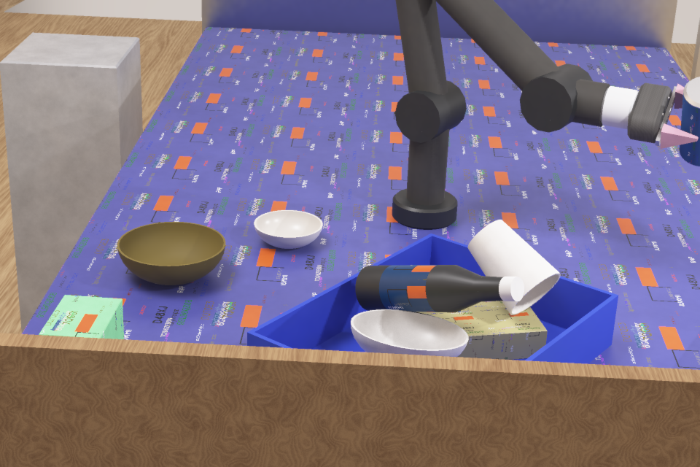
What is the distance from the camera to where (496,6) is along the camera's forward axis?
72.01 inches

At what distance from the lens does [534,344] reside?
5.283 feet

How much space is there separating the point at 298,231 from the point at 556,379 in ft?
3.429

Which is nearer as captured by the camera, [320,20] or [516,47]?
[516,47]

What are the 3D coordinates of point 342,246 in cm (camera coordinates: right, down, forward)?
(-1.2, 2.1, 192.6)

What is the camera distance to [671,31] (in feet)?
10.084

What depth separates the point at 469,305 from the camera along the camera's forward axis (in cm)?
152.8

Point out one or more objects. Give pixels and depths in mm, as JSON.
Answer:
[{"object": "bowl", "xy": [171, 251], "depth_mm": 1858}]

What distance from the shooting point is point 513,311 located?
1634 millimetres

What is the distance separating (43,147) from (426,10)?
43.15 inches

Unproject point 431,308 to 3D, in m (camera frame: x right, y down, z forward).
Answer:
(0.102, 0.094, 1.549)

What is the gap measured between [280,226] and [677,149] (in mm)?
878

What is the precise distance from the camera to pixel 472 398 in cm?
95.7

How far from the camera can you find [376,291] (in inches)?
62.67

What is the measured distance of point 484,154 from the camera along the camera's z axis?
233.4 centimetres

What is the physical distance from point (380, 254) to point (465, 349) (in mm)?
350

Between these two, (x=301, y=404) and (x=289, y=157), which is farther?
(x=289, y=157)

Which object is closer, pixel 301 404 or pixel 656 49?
pixel 301 404
